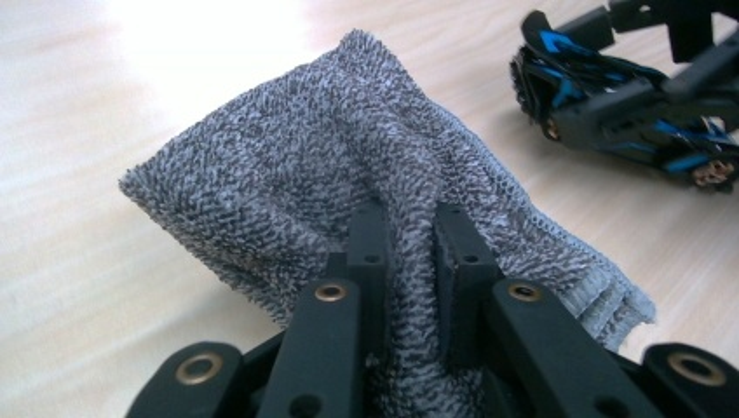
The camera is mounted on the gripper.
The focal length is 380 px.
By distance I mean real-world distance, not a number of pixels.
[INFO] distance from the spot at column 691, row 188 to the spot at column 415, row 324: 22.5 cm
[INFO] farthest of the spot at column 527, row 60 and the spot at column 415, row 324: the spot at column 527, row 60
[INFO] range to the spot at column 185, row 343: 14.3 cm
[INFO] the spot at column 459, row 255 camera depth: 7.6 cm
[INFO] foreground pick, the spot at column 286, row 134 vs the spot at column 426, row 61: the spot at column 286, row 134
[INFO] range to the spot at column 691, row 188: 21.8 cm
